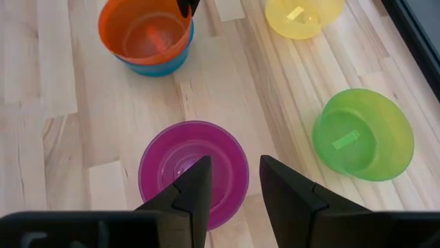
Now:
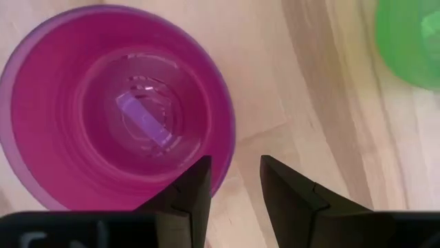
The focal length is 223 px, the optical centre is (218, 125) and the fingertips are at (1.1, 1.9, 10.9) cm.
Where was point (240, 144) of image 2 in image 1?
[247, 198]
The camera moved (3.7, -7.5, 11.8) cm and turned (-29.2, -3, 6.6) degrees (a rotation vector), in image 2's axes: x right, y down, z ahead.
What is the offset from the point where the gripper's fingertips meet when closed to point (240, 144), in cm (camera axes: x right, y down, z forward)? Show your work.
Same point in image 1: (247, 198)
Lens distortion: small
With the camera's turn undone = (247, 198) rotated by (29.2, 3, -6.6) degrees = (260, 77)
Parallax in y = 77 − 144 = -67 px
Pixels from centre = 77 − 125 = -48 px
Depth = (focal length × move down − pixels from centre × move ahead) ÷ parallax = (223 × (-7.5) − (-48) × 11.8) ÷ (-67) = (-1672.5 − (-566.4)) ÷ (-67) = -1106.1 ÷ (-67) = 16.5 cm
Right of the camera = (x − centre x) × depth ÷ focal length = (240 − 218) × 16.5 ÷ 223 = 1.6 cm
Down from the camera = (y − centre y) × depth ÷ focal length = (144 − 125) × 16.5 ÷ 223 = 1.4 cm
From the fingertips = (right, down, depth) − fingertips = (1.6, 1.4, 16.5) − (1.1, 1.9, 10.9) = (0.5, -0.5, 5.6) cm
Between the fingers? no
